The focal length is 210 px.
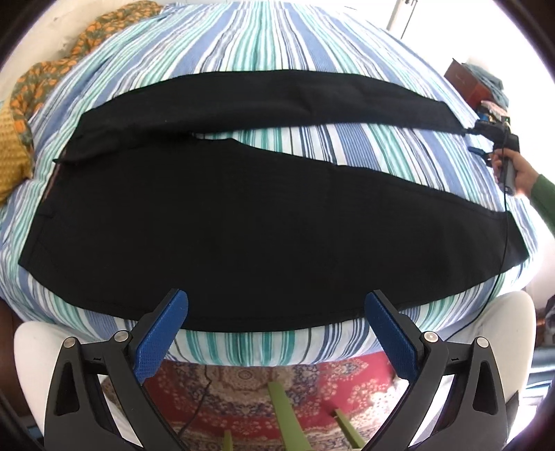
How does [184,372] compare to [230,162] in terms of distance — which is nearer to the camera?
[230,162]

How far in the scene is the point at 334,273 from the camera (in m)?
0.185

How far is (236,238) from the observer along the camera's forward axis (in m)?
0.195

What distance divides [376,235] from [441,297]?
0.107 metres

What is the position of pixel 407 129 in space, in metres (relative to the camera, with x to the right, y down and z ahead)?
(0.247, -0.187, 0.312)

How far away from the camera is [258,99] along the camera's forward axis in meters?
0.280

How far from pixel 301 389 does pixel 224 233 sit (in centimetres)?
58.4

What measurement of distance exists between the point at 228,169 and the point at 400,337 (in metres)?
0.218

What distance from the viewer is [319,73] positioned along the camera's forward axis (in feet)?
1.095

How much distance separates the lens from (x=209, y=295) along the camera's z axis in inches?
6.70

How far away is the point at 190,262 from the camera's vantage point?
0.181 metres

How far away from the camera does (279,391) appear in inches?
17.87

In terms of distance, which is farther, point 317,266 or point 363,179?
point 363,179

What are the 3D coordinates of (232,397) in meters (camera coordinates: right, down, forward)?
(-0.128, 0.501, 0.481)

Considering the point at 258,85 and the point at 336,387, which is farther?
the point at 336,387

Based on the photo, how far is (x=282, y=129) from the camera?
0.893 ft

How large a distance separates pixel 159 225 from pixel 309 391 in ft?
2.054

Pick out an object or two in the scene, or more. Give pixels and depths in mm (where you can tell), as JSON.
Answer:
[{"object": "red patterned rug", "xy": [260, 385], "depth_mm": 505}, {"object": "striped bed", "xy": [278, 45], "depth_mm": 393}, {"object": "brown dresser", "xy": [468, 83]}]
